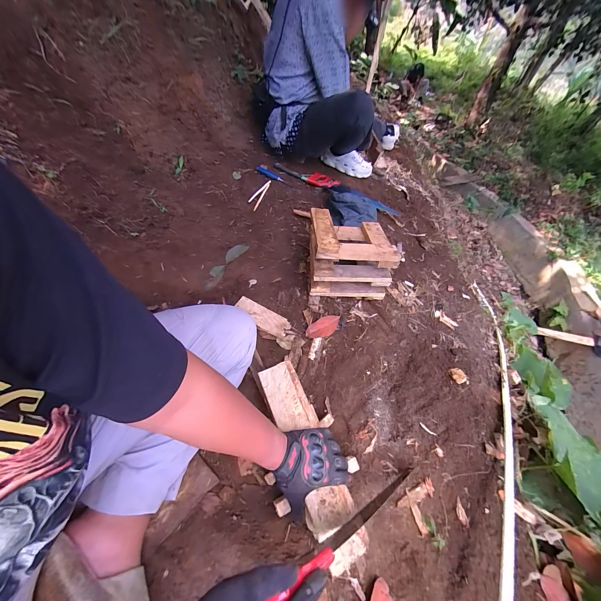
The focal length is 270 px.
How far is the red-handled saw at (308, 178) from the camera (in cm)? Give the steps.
Edges: (274, 167), (340, 183)
Physical span ≈ 32.6 cm
Span in the image = √((340 − 274)² + (183 − 167)²) = 68 px
Distance from the camera = focal length × physical span ÷ span in the image = 270 × 32.6 ÷ 68 = 129.4 cm
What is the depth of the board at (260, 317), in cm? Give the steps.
Edges: (235, 304), (288, 332)
Physical span ≈ 17.8 cm
Span in the image = √((288 − 235)² + (332 − 304)²) = 60 px
Distance from the camera = focal length × physical span ÷ span in the image = 270 × 17.8 ÷ 60 = 80.1 cm
